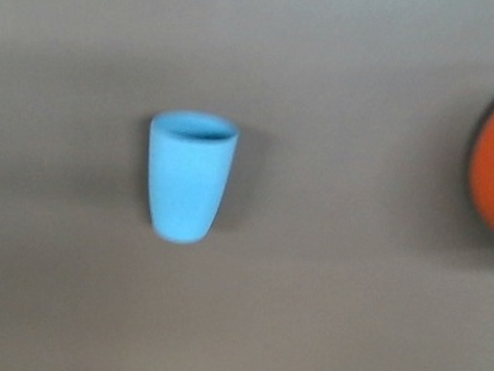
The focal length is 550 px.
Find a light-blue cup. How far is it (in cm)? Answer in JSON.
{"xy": [191, 142], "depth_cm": 45.8}
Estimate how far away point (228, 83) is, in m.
0.51
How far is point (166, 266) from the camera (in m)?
0.58
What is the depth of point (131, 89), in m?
0.52
